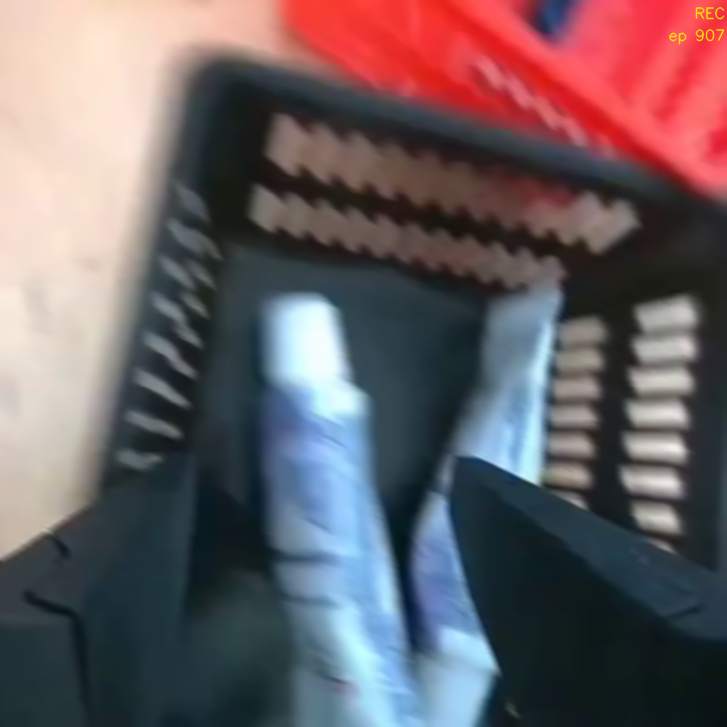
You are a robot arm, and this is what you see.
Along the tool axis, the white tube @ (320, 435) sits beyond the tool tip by 2.6 cm.
